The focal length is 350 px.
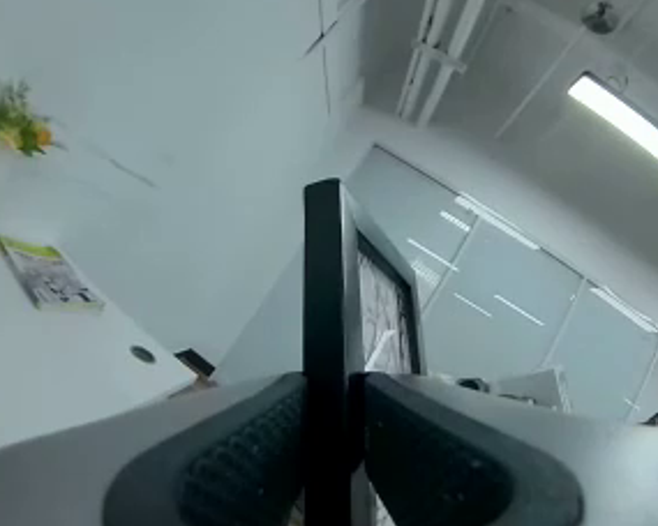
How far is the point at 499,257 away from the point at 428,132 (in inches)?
47.40

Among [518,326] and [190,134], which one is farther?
[518,326]

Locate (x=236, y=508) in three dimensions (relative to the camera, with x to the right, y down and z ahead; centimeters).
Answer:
(-2.2, 6.0, 7.7)

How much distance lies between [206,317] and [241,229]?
2.688 ft

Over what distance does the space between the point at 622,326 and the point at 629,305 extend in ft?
0.633

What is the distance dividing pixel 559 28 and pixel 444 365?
105.50 inches

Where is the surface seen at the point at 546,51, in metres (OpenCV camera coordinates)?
(1.708, -1.594, 2.133)

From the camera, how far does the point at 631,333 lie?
8.310 ft

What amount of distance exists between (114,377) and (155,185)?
80.6cm

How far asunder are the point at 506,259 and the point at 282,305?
1.829 metres

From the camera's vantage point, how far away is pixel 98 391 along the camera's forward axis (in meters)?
0.551

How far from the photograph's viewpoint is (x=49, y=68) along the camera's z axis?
58.2cm

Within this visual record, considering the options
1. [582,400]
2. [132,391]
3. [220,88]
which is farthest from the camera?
[582,400]

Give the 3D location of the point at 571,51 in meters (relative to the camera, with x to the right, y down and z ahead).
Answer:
(1.812, -1.503, 1.963)

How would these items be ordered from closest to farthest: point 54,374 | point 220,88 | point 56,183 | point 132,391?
point 54,374
point 132,391
point 56,183
point 220,88

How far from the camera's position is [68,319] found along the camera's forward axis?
0.654 m

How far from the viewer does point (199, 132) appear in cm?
123.3

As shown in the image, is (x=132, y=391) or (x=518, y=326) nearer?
(x=132, y=391)

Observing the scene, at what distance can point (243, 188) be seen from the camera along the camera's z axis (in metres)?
1.857

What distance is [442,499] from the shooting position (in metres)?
0.079

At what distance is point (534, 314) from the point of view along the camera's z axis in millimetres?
2614

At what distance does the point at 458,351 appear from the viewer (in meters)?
2.630

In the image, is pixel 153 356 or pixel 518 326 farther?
pixel 518 326
